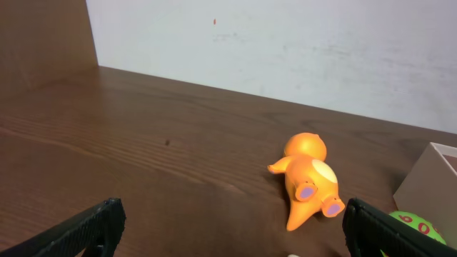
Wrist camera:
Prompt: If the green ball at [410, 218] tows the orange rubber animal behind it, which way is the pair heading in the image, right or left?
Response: right

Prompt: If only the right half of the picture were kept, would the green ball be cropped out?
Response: no

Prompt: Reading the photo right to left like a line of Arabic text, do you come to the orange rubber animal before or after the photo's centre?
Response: before

